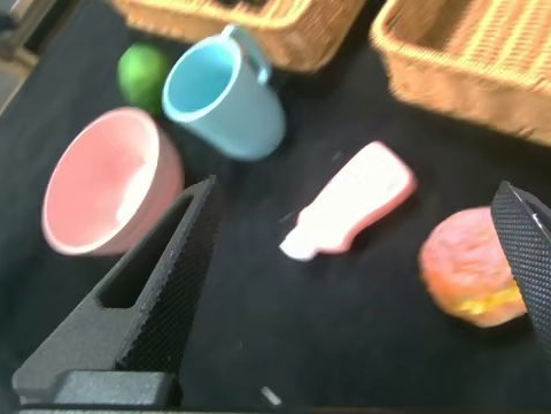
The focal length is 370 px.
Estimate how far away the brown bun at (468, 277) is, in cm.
23.4
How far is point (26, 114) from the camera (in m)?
0.60
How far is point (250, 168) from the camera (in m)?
0.38
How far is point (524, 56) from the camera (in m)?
0.30
